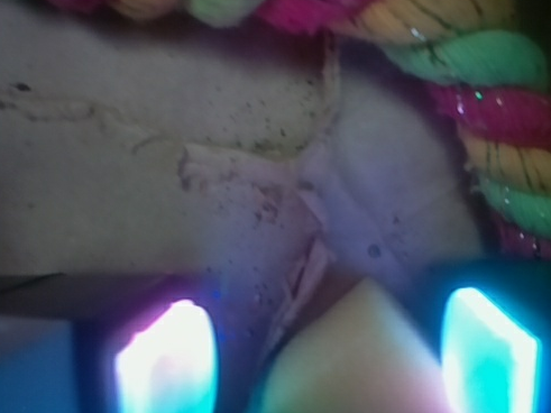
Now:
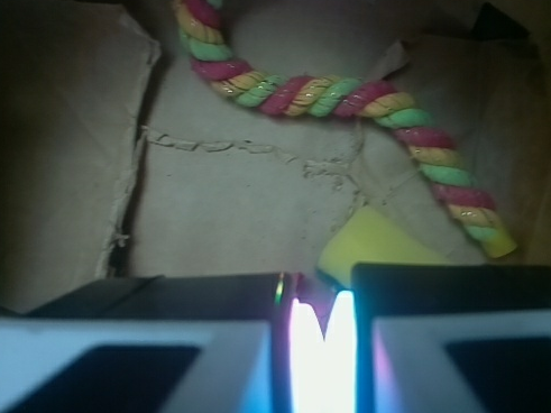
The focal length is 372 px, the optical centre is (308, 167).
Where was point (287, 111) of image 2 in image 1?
[117, 4]
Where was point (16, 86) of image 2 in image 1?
out of view
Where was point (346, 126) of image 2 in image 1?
[297, 61]
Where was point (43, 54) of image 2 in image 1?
out of view
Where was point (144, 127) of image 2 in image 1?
out of view
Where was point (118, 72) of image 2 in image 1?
out of view
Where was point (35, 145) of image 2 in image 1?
out of view
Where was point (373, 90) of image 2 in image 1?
out of view
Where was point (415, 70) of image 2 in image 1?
out of view
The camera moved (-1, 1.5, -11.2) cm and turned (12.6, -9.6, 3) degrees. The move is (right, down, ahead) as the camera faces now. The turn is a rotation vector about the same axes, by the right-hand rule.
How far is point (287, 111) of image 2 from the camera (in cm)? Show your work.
Same point in image 1: (117, 4)
Lens distortion: too large to triangulate
Depth ≈ 17.0 cm
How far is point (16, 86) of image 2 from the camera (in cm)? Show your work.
Same point in image 1: out of view, so can't triangulate
Depth ≈ 17.0 cm
